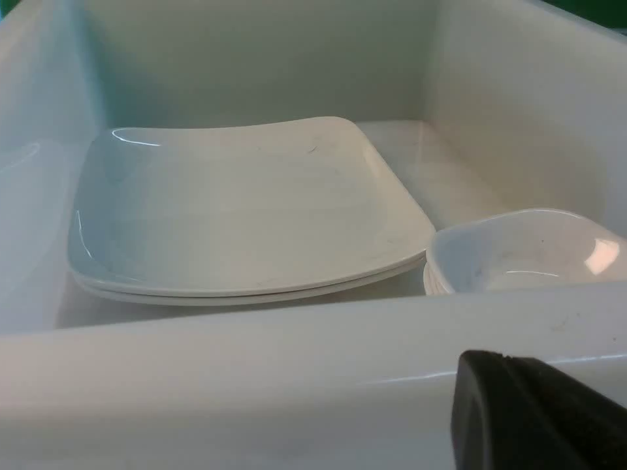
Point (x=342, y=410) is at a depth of 12.6 centimeters.
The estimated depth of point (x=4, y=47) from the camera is 33.9 centimeters.
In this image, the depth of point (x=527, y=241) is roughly 35.7 centimeters.
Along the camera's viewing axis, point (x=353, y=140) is 50.7 centimeters out.
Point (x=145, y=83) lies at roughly 56.3 centimeters from the camera.
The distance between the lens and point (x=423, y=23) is 57.6 centimeters.
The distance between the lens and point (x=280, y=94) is 59.2 centimeters.
